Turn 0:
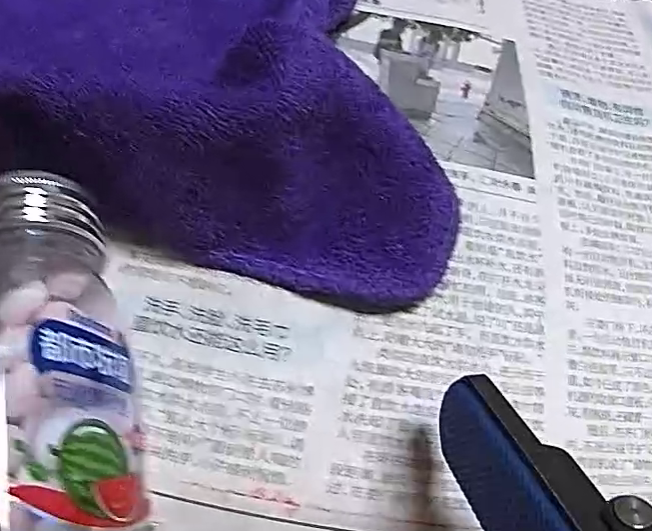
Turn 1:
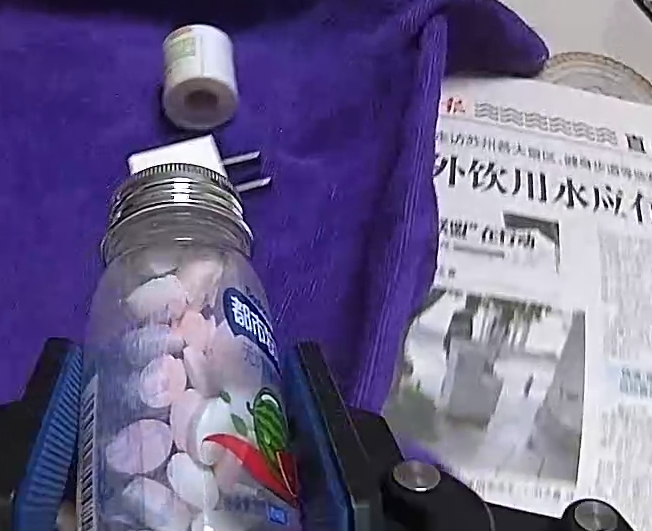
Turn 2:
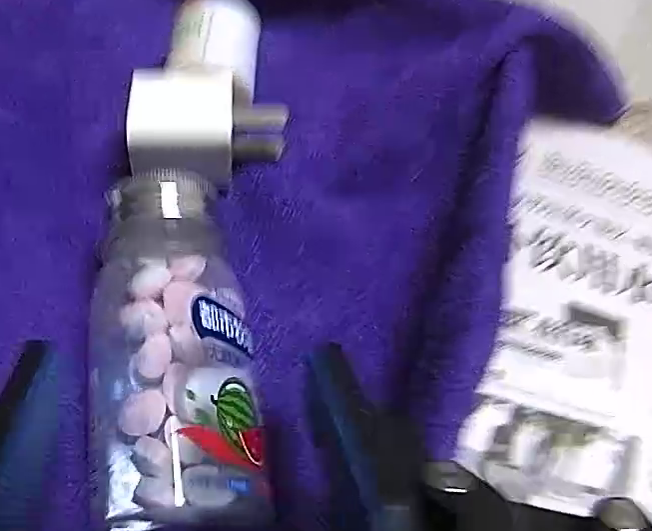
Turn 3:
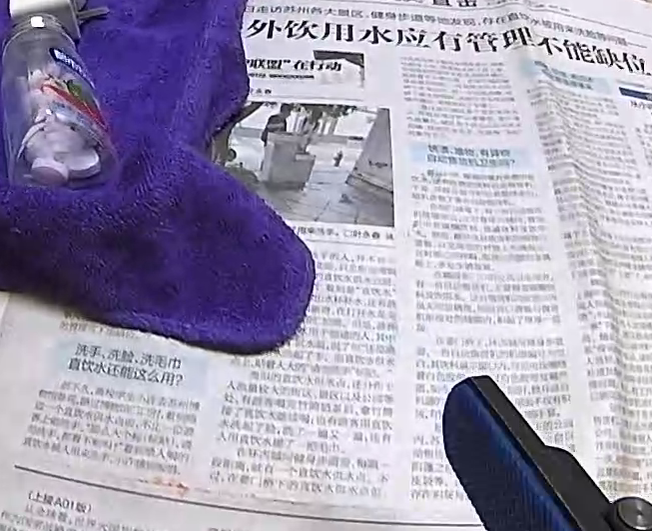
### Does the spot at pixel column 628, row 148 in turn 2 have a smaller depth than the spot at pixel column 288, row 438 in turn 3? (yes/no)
no

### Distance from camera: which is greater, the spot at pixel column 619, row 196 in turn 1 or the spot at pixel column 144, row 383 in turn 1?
spot at pixel column 619, row 196 in turn 1

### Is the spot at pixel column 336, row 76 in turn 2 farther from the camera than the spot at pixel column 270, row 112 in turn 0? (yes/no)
yes

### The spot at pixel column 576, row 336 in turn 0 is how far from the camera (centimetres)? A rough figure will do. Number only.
15

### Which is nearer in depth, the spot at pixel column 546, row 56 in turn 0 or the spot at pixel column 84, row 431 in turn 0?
spot at pixel column 84, row 431 in turn 0

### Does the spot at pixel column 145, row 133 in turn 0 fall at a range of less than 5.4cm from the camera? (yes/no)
no

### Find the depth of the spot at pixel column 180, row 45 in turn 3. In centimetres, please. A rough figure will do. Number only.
25

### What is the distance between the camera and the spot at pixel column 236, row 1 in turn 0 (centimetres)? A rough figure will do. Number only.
18

